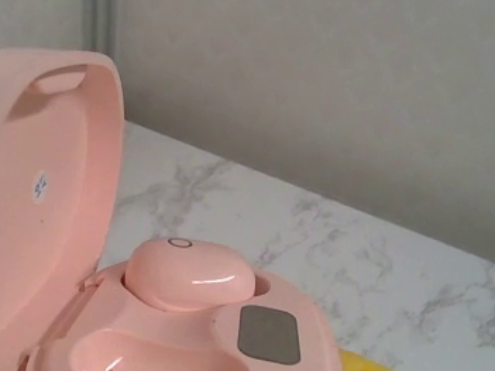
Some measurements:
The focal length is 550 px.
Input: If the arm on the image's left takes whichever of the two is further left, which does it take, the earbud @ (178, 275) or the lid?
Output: the lid
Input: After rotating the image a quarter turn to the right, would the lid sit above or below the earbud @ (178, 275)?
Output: above
